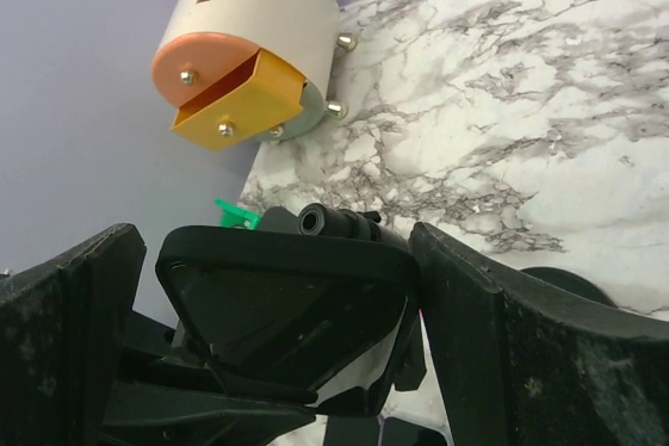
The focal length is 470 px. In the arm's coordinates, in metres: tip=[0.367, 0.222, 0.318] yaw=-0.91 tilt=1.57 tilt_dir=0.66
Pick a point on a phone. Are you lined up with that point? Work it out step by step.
Phone: at (282, 293)
Where the gripper would land if lowered vertically: (628, 397)
Error right in the picture ≈ 0.006 m (measured in the arm's xy plane; from this camera angle, the point appears left of the landing spot)
Error up in the picture ≈ -0.023 m (measured in the arm's xy plane; from this camera angle, the point appears above the landing spot)
Picture right, in the arm's axes = (cos(yaw), sin(yaw)) = (cos(-0.91), sin(-0.91)) = (0.614, -0.790)
Picture up, in the arm's axes = (-sin(yaw), cos(yaw)) = (0.790, 0.614)
Move = error right * picture right + error up * picture up = 0.006 * (0.614, -0.790) + (-0.023) * (0.790, 0.614) = (-0.014, -0.019) m
New position = tip + move = (0.367, 0.222) + (-0.014, -0.019) = (0.353, 0.203) m
Length of the move = sqrt((-0.014)^2 + (-0.019)^2) = 0.024 m
Lined up (within 0.02 m)? 0.024 >= 0.02, so no
